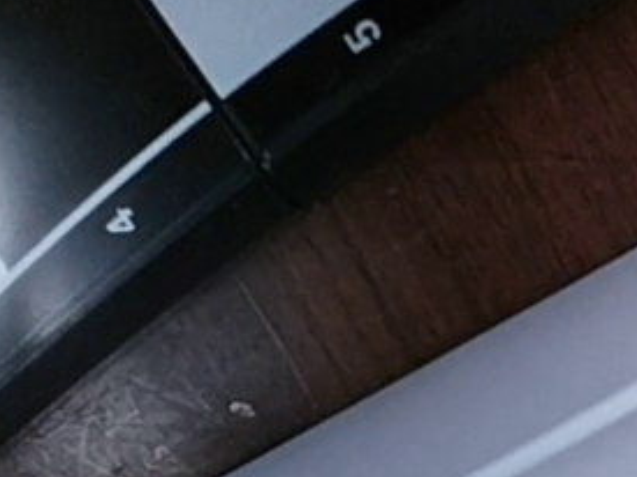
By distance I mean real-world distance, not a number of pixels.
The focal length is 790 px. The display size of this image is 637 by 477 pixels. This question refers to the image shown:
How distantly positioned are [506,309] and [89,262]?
51 mm

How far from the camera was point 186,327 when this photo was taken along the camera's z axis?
0.342 ft

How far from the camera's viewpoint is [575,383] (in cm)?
6.6

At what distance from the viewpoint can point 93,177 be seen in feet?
0.285

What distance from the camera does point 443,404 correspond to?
81 millimetres

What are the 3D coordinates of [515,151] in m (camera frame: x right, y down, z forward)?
(0.024, -0.011, 0.094)

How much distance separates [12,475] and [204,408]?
3.5cm

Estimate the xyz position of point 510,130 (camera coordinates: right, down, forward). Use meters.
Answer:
(0.023, -0.013, 0.094)

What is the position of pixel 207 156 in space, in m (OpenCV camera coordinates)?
(-0.012, -0.009, 0.084)

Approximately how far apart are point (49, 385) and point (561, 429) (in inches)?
2.47

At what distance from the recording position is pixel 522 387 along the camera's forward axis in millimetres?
73

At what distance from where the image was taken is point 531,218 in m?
0.094

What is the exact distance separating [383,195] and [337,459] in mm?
33

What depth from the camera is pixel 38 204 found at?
0.290ft

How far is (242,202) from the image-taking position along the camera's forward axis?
84mm

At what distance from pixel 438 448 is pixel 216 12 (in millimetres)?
50

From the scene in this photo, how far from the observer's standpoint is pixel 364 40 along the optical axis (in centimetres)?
8.0
